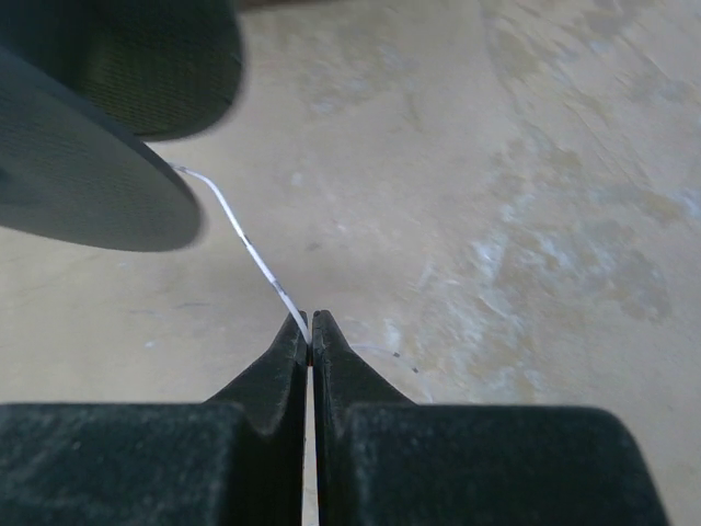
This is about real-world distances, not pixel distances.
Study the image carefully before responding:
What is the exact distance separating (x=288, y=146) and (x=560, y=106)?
17.6cm

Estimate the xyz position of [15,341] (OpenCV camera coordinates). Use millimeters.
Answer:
(-272, 64, 364)

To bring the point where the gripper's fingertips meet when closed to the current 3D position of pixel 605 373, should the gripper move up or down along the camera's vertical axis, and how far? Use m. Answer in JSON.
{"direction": "down", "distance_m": 0.038}

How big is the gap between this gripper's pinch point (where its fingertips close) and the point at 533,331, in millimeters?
158

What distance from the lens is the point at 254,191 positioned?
0.338m

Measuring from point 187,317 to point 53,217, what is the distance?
0.570 feet

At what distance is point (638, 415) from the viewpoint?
23.7cm

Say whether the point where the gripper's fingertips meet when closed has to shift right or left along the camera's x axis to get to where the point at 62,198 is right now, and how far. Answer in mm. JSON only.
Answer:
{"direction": "left", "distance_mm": 78}

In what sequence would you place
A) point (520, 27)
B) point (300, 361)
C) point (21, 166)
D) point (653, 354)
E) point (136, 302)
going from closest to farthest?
point (300, 361), point (21, 166), point (653, 354), point (520, 27), point (136, 302)

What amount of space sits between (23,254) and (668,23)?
1.623 feet

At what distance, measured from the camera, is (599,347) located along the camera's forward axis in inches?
9.84

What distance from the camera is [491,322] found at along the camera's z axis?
26.8cm

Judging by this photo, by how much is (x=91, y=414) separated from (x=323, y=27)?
14.99 inches

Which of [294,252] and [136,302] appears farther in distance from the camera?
[136,302]

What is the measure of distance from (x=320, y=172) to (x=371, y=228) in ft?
0.188

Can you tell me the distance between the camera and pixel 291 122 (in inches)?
13.63

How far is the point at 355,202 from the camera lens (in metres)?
0.313

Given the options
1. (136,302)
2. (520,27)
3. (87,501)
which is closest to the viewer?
(87,501)

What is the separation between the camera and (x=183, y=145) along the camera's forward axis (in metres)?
0.371

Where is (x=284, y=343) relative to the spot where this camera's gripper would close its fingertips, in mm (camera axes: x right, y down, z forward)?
(-3, 1, -37)

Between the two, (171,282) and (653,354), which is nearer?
(653,354)

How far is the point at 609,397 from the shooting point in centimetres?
24.3

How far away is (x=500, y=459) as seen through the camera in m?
0.033

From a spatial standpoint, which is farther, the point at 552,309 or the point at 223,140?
the point at 223,140

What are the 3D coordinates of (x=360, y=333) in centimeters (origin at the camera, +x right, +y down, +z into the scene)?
(0.6, 4.2, 28.6)

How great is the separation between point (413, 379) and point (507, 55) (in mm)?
213

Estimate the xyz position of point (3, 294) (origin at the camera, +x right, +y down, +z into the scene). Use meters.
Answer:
(-0.297, 0.027, 0.383)
